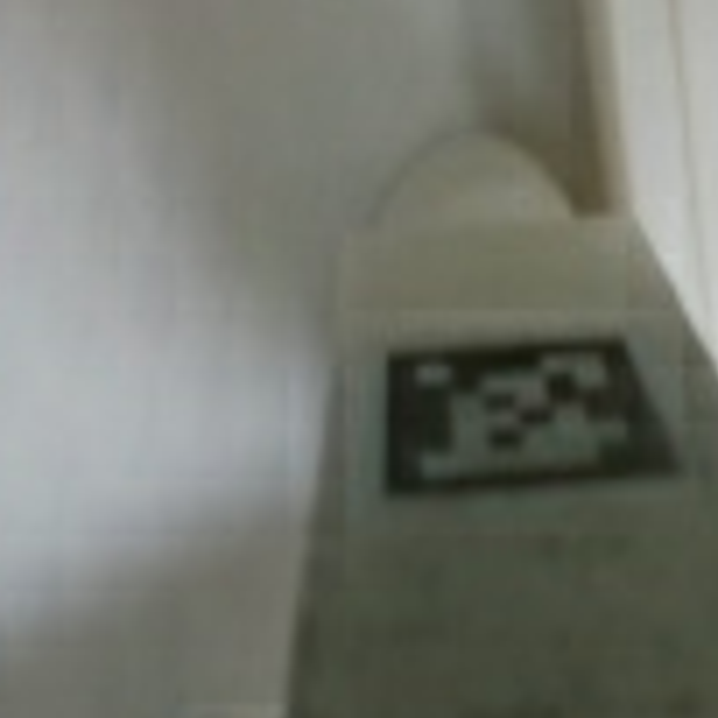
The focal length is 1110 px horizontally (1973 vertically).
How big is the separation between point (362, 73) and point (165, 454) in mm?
37

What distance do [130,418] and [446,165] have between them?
0.044 meters

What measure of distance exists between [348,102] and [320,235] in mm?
10

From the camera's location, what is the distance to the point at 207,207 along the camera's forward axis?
14.3 centimetres

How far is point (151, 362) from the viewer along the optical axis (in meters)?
0.146

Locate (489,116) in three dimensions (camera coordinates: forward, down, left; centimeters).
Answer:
(14.0, -1.7, -1.7)

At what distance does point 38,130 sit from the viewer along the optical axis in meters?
0.144

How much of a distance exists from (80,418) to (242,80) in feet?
0.105

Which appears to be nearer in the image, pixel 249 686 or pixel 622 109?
pixel 622 109

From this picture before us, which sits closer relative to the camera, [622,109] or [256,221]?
[622,109]

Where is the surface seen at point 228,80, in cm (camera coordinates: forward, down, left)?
(14.2, -2.0, 1.6)

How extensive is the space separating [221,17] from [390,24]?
0.021m

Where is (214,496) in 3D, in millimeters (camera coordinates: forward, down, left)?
(147, 10, 18)

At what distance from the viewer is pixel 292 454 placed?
0.146 metres

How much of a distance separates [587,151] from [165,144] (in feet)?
0.175

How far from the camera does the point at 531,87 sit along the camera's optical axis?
0.139 metres

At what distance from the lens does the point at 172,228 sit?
0.144 metres

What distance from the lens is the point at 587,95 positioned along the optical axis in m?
0.138

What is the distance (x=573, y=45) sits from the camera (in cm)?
13.8

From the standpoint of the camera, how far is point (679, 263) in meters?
0.119
